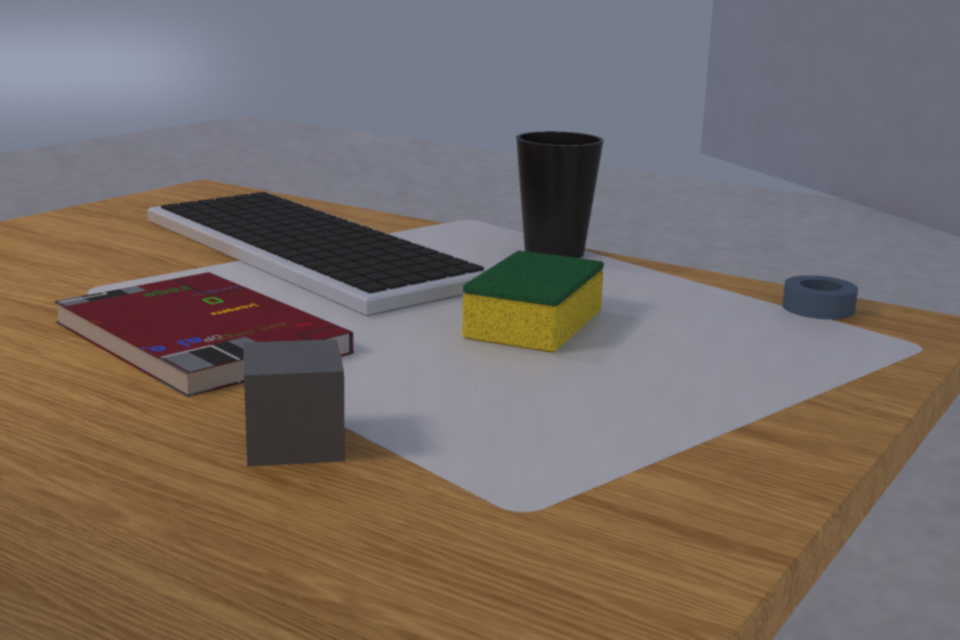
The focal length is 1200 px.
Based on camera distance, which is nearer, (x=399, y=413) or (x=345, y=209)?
(x=399, y=413)

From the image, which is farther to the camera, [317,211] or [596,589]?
[317,211]

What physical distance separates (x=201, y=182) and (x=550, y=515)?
83.8cm

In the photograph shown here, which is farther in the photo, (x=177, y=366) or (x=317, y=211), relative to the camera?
(x=317, y=211)

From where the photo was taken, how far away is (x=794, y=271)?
4075 mm

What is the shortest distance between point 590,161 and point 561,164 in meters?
0.027

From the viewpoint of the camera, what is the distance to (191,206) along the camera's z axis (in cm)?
112.5

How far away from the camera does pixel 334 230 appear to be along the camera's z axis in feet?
3.449

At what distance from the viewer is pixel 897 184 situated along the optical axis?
4906 mm

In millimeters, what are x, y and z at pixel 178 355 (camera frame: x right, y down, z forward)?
(-187, 22, 741)

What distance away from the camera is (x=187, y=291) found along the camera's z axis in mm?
870

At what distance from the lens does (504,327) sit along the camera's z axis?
81.9 cm

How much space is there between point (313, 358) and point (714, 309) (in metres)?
0.386

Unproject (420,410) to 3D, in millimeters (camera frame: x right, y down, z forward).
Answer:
(-35, 54, 709)

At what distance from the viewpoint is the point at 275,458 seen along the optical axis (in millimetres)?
632

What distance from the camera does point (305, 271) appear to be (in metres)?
0.936

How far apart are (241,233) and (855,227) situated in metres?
4.067
